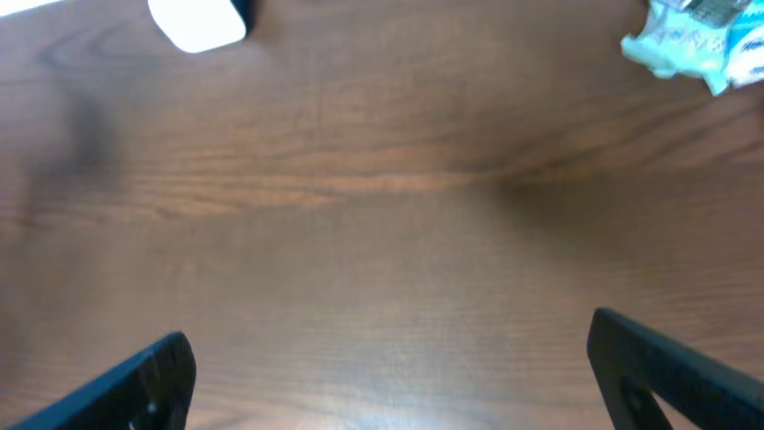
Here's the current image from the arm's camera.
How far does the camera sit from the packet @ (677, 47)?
11.3 inches.
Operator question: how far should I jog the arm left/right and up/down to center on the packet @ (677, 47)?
Right: 8.7 inches / up: 2.6 inches.
